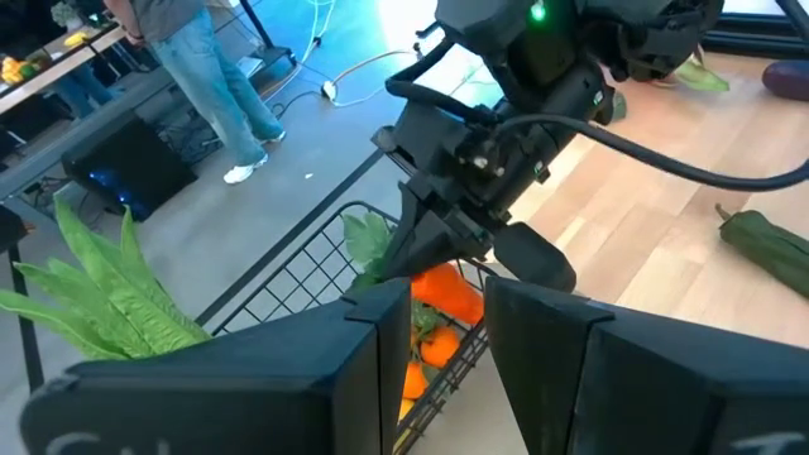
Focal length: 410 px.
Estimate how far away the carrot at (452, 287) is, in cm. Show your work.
Real size ≈ 3.4 cm
Opposite edges: (441, 310), (459, 273)
Apparent size = √((459 − 441)² + (310 − 273)²) = 41 px
Distance from the camera = focal length × real size ÷ apparent size = 410 × 3.4 ÷ 41 = 34.0 cm
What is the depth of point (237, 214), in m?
2.277
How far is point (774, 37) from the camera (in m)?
0.571
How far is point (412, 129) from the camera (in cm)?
26.3
